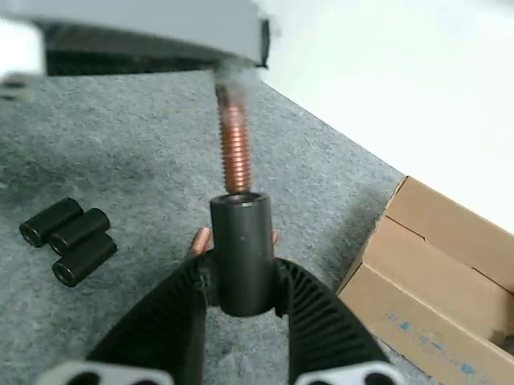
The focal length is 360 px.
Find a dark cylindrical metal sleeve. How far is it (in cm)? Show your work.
Location: (245, 268)
Endpoints: (238, 194), (248, 315)
Span in the image = sqrt((248 - 238)^2 + (315 - 194)^2) = 121 px
True span: about 3.8 cm
Distance = focal length * true span / span in the image = 360 * 3.8 / 121 = 11.3 cm
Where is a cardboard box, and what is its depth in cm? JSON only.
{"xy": [429, 285], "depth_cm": 31.5}
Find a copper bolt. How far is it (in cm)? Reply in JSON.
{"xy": [230, 107], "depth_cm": 11.4}
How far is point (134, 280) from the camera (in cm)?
22.9
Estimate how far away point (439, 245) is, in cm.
35.9
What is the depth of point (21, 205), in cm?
24.4
